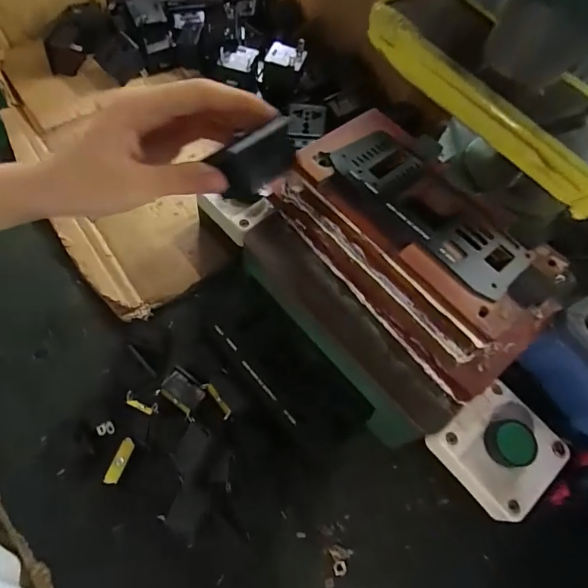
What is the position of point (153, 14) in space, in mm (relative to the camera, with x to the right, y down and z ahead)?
(-154, -304, 451)

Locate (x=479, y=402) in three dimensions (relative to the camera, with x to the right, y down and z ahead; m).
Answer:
(0.126, 0.074, 0.311)

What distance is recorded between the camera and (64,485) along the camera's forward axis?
0.966ft

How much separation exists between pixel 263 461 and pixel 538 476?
179 mm

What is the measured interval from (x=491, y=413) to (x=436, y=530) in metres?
0.097

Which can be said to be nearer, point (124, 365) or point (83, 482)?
point (83, 482)

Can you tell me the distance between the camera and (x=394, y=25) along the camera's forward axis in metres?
0.221

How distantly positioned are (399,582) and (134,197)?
30.4cm

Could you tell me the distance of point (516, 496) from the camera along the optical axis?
11.33 inches

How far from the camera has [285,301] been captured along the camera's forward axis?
0.335 metres

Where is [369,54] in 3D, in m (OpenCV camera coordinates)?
(0.077, -0.252, 0.454)

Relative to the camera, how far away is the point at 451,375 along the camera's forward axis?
0.293m

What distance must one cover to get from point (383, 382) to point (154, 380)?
0.168m

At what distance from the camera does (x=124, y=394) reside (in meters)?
0.313

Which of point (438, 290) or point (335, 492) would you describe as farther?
point (335, 492)

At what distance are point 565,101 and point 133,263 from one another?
1.052 ft

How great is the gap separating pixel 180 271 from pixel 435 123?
0.294 m

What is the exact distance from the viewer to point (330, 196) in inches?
11.93

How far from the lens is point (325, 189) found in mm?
304

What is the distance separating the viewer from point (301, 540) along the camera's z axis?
12.05 inches

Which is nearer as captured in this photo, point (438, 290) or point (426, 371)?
point (438, 290)
